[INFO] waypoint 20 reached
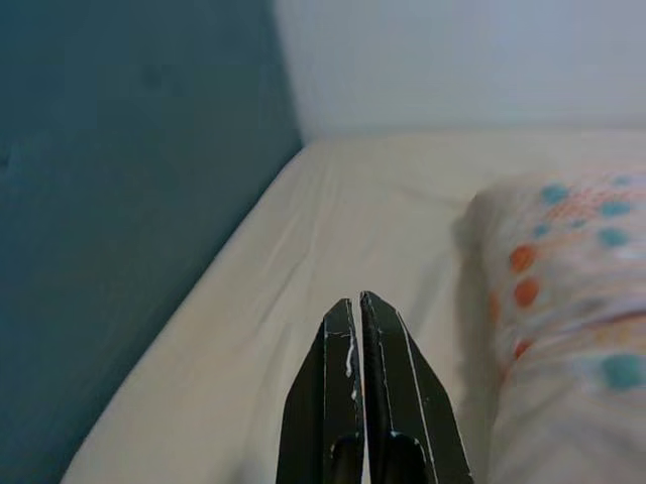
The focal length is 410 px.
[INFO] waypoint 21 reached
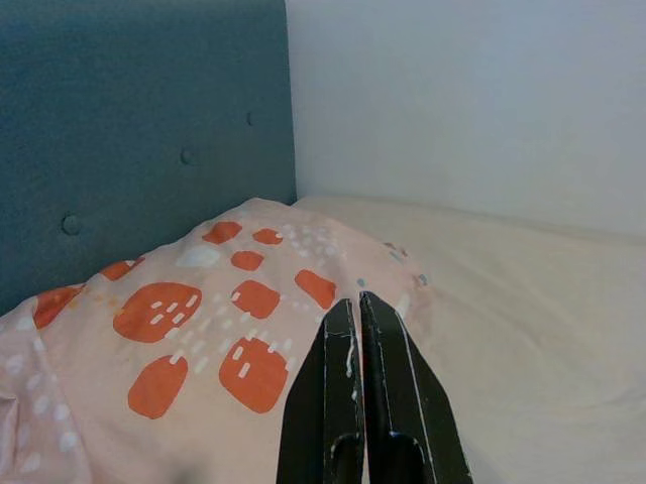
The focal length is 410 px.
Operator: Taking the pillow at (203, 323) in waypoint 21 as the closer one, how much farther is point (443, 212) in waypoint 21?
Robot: 588 mm more distance.
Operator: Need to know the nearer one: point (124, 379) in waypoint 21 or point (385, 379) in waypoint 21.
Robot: The nearer one is point (385, 379) in waypoint 21.
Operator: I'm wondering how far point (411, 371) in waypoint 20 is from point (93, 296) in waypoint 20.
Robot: That's roughly 363 mm.
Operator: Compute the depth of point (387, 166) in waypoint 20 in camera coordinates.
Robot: The camera is 771 mm from point (387, 166) in waypoint 20.
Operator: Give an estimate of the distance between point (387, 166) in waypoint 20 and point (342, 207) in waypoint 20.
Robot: roughly 154 mm
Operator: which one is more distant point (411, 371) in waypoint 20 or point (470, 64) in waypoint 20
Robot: Point (470, 64) in waypoint 20 lies farther out.
